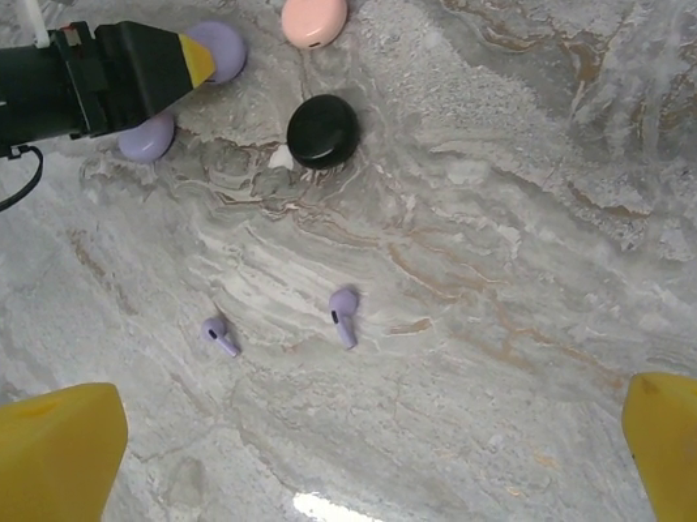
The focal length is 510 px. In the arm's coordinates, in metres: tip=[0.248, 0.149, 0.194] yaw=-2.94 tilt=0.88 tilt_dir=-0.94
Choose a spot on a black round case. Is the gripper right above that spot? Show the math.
Black round case: at (323, 132)
Spot straight below the gripper: (540, 386)
Gap right in the image: about -0.112 m
Gap up in the image: about 0.150 m
Image right, in the arm's axes = (cos(yaw), sin(yaw)) = (cos(-2.94), sin(-2.94)) = (-0.980, -0.200)
Image up, in the arm's axes = (-sin(yaw), cos(yaw)) = (0.200, -0.980)
Move = gap right * image right + gap up * image up = -0.112 * (-0.980, -0.200) + 0.150 * (0.200, -0.980) = (0.140, -0.125) m
Goal = tip + move = (0.248, 0.149) + (0.140, -0.125) = (0.388, 0.024) m
Distance to move = sqrt(0.140^2 + (-0.125)^2) = 0.188 m
Lined up (within 0.02 m)? 0.188 >= 0.02, so no
